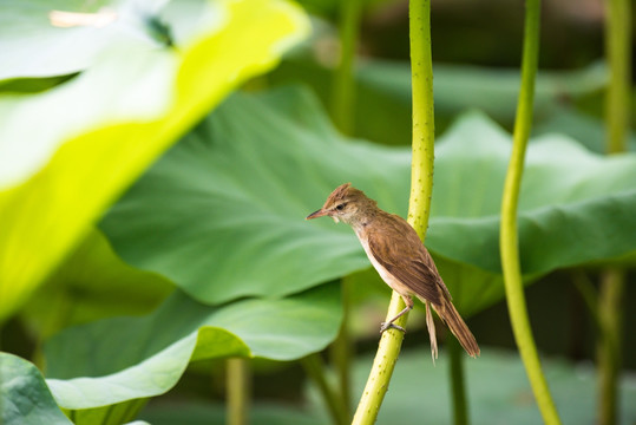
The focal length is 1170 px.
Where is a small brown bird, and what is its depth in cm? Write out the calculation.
Pixel: (398, 261)
Edges: (338, 187), (477, 354)
Apparent size = sqrt((477 - 338)^2 + (354 - 187)^2) = 217 px
True size: about 17.0 cm
Depth = focal length * true size / apparent size = 1170 * 17.0 / 217 = 91.7 cm
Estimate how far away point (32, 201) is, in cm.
76.2
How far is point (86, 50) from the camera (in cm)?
109.9
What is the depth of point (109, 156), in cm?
79.5
